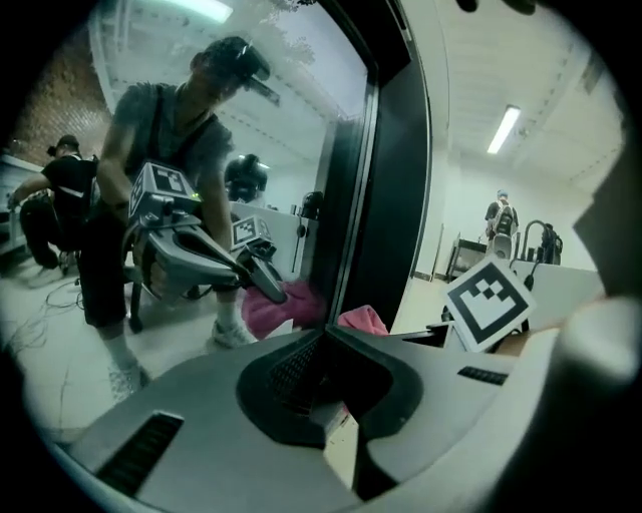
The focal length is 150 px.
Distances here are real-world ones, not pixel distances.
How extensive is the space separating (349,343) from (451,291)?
0.349ft

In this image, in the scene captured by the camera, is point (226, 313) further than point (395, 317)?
Yes

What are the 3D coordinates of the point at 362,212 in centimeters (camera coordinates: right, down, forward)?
(6.9, -7.2, 25.0)

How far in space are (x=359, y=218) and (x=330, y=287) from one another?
13.8cm

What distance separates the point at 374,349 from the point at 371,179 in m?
0.251

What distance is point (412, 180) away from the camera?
0.202 meters

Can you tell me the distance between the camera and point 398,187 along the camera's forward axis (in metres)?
0.215

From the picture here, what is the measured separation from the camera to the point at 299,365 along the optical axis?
0.238 feet

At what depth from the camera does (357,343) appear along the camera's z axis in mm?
78

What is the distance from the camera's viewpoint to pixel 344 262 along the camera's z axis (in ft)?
0.889

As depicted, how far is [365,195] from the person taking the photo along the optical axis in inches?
9.62

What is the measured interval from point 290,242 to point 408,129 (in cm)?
102.0

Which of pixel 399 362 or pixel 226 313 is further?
pixel 226 313

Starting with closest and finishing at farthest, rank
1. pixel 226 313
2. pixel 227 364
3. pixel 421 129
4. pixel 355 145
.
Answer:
pixel 227 364, pixel 421 129, pixel 355 145, pixel 226 313

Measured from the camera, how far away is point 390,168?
0.218 metres

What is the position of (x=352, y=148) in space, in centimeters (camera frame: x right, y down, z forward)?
(5.7, -20.0, 24.8)

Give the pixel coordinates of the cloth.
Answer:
[364,320]

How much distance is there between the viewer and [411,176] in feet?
0.664
